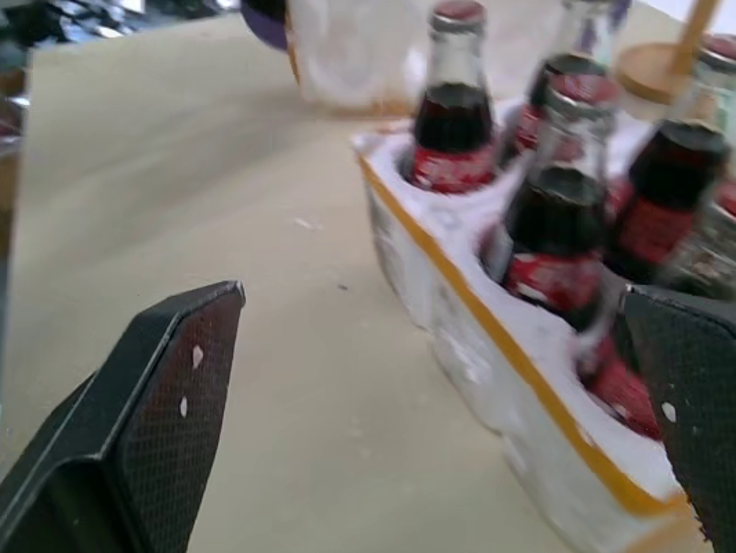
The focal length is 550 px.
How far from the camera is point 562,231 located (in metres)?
0.228

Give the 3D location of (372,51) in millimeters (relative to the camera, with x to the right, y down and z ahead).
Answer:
(4, -198, 477)

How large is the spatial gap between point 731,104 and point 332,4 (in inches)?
12.67

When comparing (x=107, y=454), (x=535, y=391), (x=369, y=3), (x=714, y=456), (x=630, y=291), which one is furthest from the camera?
(x=369, y=3)

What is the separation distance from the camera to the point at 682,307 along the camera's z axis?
85mm

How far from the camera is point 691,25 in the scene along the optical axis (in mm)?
572

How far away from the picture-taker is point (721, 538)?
0.246 feet

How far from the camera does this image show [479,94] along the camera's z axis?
11.20 inches

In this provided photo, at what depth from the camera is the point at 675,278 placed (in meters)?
0.186

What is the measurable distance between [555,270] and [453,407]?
0.374 ft

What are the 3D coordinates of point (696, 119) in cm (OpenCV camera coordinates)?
(14.1, -6.7, 23.5)

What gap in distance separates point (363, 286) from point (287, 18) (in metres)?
0.257

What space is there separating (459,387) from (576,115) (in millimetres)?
171

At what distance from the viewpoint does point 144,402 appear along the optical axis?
6.1 centimetres

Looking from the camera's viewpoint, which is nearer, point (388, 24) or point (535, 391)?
point (535, 391)

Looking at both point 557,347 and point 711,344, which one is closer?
point 711,344

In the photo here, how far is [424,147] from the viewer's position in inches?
11.72

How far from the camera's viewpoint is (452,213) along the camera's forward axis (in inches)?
11.25

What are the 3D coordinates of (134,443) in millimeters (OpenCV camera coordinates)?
(-26, 18, 59)

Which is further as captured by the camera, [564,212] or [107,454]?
[564,212]

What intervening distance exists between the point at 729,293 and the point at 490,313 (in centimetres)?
8.7

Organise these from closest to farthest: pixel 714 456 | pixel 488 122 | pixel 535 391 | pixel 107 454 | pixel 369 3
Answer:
pixel 107 454, pixel 714 456, pixel 535 391, pixel 488 122, pixel 369 3

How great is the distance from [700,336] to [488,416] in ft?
0.723
